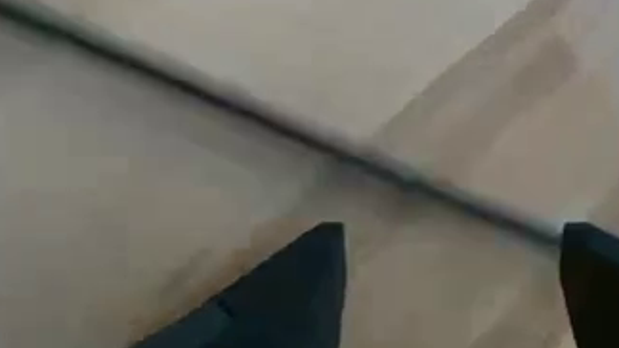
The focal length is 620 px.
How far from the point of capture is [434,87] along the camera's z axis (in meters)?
0.126

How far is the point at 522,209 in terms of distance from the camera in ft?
0.417

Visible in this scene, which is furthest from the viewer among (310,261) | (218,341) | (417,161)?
(417,161)

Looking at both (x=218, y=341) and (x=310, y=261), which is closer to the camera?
(x=218, y=341)

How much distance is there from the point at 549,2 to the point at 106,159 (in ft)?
0.344

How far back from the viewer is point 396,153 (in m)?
0.120

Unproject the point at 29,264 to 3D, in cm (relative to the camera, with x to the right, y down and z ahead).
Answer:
(-4.1, 1.3, 9.7)

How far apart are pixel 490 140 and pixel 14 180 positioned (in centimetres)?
8.8

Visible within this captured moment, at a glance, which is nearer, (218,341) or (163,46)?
(218,341)

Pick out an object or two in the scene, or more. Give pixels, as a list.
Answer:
- thin dark strand [180, 79]

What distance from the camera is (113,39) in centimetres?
10.8

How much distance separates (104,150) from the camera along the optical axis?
0.104m

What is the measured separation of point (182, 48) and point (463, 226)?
0.063 m

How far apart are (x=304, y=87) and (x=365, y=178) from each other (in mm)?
21

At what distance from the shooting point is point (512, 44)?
135 mm

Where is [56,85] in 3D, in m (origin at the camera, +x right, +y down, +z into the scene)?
(-0.040, -0.014, 0.103)

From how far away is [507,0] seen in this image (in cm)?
13.7

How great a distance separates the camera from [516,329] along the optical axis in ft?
0.398
